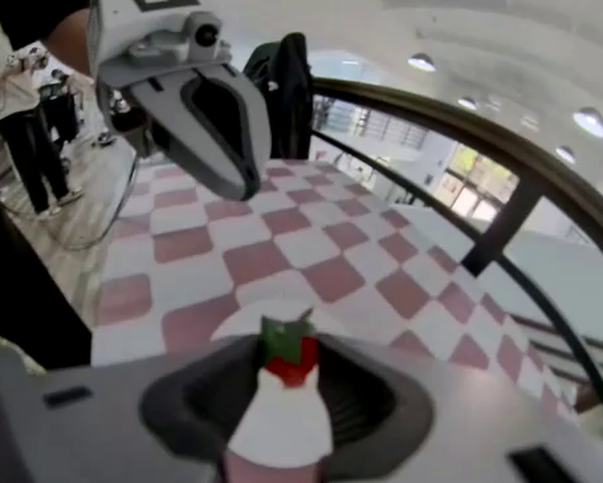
Tell me the distance from the viewpoint to the spot at <304, 77>.
A. 30.5 cm
B. 52.8 cm
B
farther from camera: the spot at <403, 106> than the spot at <141, 271>?
A. No
B. Yes
B
The spot at <214, 183> — depth?
A. 12.0 cm
B. 22.8 cm
A
